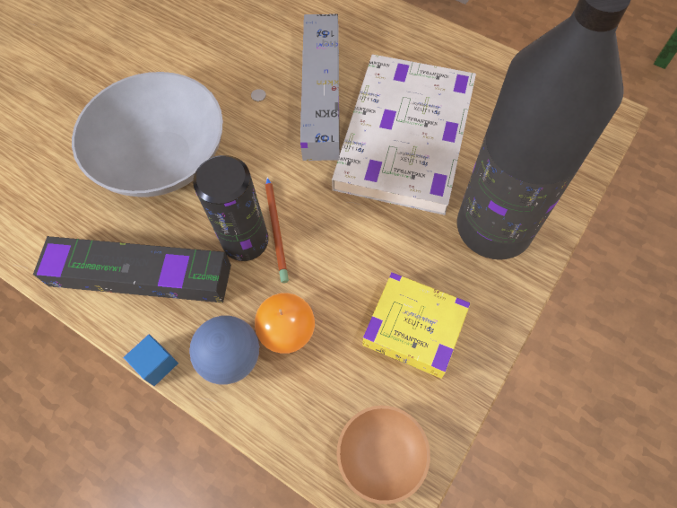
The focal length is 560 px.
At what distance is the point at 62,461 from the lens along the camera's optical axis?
1.278 m

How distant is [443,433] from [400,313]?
122 millimetres

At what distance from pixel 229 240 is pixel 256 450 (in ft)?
0.684

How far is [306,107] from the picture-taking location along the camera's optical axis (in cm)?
66.8

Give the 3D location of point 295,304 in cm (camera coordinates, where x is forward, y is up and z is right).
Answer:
(54.7, -5.0, -4.2)

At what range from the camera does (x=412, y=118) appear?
2.217ft

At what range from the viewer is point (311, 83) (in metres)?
0.684

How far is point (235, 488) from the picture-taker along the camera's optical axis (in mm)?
1244

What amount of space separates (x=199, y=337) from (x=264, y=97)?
344mm

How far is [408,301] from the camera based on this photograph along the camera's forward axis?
569mm

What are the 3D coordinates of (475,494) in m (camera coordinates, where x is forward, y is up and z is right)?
(1.227, -0.527, 0.302)

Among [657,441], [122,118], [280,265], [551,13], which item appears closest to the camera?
[280,265]

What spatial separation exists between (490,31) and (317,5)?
120.3 cm

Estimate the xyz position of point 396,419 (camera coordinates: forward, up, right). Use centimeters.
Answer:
(53.5, -15.9, 5.6)

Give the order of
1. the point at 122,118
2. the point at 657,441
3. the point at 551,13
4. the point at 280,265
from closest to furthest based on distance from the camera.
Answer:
1. the point at 280,265
2. the point at 122,118
3. the point at 657,441
4. the point at 551,13

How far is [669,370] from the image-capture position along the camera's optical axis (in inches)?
52.43

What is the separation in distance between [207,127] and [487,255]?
366 millimetres

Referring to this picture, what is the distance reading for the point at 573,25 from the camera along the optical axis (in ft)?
1.226

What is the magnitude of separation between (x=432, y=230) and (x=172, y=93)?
36.0cm

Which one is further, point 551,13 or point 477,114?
point 551,13

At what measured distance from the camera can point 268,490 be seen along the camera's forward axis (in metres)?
1.241

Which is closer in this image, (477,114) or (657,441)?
(477,114)
